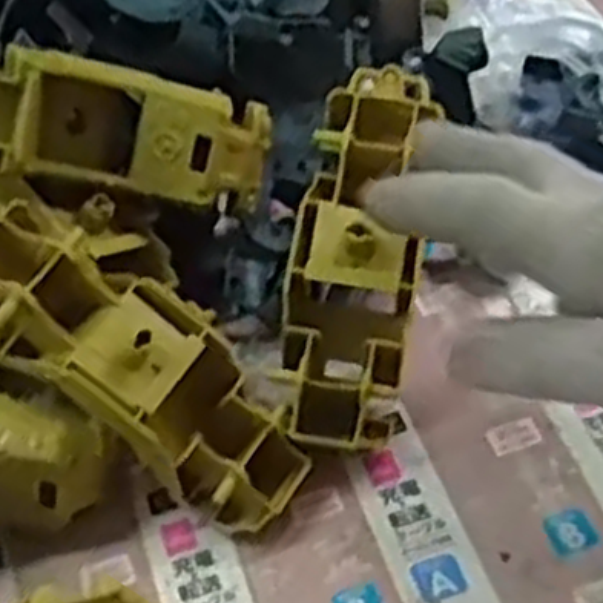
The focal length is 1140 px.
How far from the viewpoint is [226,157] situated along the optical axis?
539 millimetres

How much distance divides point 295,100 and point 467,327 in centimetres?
13.9

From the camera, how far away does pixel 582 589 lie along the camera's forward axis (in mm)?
452

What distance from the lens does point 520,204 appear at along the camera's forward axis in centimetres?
41.1

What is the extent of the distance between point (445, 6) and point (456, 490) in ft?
1.063

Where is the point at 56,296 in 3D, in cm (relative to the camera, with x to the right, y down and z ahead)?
(-10.3, -0.1, 48.3)

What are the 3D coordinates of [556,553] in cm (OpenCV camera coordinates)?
(10.7, 10.5, 46.6)

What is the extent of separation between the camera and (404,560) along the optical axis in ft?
1.549

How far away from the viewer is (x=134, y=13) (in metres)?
0.606

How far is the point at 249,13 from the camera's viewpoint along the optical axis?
0.564 metres

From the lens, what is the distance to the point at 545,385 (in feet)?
1.301

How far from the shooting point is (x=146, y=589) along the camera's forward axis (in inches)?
18.98

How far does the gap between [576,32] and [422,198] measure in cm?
26.1

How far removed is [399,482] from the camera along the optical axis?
1.646 feet

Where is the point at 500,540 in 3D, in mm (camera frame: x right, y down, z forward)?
(85, 102, 475)
